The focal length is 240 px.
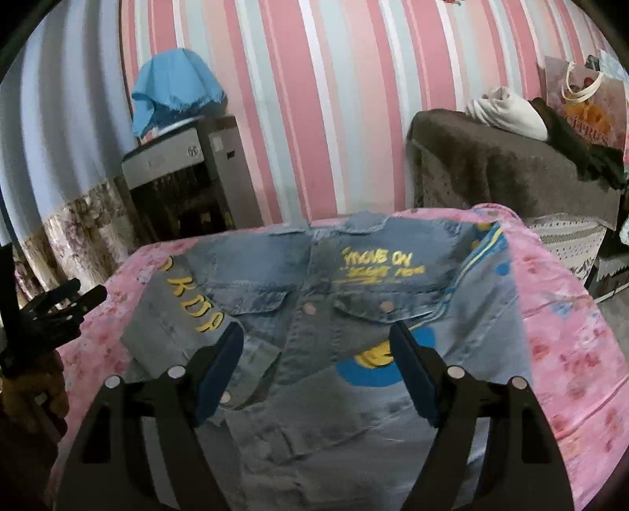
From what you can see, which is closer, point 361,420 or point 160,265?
point 361,420

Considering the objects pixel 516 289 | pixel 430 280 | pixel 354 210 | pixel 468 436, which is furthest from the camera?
pixel 354 210

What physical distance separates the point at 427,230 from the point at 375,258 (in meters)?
0.098

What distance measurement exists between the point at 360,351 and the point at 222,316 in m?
0.179

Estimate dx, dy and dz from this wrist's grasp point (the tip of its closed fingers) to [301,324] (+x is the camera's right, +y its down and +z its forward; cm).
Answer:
(-1.6, 3.9, 14.1)

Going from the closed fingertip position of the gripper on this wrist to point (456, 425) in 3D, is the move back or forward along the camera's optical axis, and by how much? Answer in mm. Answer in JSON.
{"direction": "back", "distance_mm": 84}

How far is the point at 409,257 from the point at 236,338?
295 mm

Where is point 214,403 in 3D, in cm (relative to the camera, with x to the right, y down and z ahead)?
(-3.6, 5.2, 7.0)

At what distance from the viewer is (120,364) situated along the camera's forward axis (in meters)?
0.245

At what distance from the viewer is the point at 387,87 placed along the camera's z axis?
0.691m

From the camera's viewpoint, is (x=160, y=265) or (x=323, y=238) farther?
(x=160, y=265)

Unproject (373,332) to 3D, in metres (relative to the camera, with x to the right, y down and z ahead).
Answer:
(0.062, 0.079, 0.244)

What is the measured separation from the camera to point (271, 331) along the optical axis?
27.2 centimetres

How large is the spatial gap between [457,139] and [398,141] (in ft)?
1.267

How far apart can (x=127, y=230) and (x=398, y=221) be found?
0.950 metres

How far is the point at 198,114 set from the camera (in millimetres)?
654

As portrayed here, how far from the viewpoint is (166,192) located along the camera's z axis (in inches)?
25.99

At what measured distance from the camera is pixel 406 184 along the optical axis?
899 millimetres

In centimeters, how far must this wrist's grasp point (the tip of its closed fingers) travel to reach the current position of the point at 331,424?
10.2

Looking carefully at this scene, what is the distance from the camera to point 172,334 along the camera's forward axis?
25.4cm

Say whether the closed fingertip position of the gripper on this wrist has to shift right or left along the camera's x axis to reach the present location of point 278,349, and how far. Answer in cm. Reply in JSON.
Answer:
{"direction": "left", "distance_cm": 3.9}

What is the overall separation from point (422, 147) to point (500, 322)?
65.5cm

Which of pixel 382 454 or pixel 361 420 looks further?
pixel 361 420

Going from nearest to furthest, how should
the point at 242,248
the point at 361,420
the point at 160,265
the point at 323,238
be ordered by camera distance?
the point at 361,420
the point at 323,238
the point at 242,248
the point at 160,265

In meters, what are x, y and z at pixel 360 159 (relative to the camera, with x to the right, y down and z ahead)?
(0.176, -0.379, 0.870)

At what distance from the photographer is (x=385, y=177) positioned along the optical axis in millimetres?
896

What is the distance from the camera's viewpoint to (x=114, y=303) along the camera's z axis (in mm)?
382
